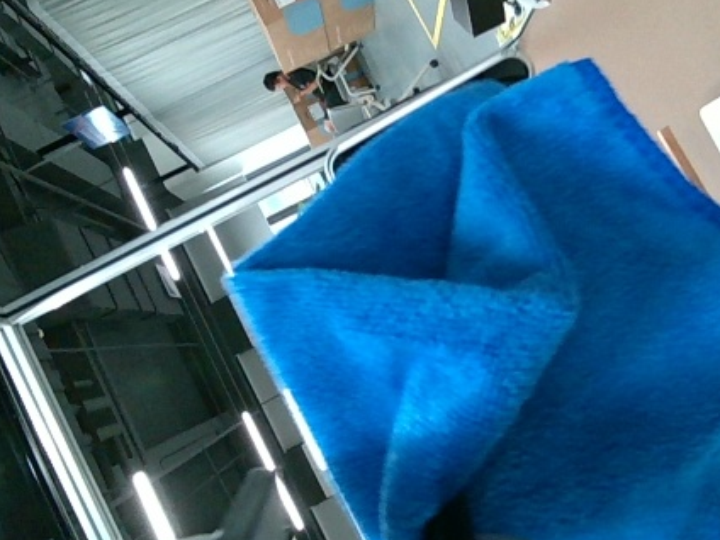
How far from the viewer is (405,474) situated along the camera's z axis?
5.27 inches

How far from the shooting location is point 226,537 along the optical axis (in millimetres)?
128

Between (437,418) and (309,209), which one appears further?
(309,209)

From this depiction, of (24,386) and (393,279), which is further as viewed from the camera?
(24,386)

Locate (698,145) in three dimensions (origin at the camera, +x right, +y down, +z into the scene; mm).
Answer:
(460, -170, 862)

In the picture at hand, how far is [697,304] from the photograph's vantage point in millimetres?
145

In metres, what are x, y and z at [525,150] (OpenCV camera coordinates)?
(0.040, -0.029, 0.156)

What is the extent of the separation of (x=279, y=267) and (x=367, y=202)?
0.026m

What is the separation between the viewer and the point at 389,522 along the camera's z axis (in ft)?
0.439

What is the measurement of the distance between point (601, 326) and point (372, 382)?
54 mm

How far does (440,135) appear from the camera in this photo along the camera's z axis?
161 mm

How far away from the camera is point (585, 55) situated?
1038 millimetres

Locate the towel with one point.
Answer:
[562,348]

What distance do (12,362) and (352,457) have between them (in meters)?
1.322

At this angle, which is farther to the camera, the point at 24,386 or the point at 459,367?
the point at 24,386

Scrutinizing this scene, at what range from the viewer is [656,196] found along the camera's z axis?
15.1 centimetres

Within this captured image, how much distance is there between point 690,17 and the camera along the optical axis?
0.755 m
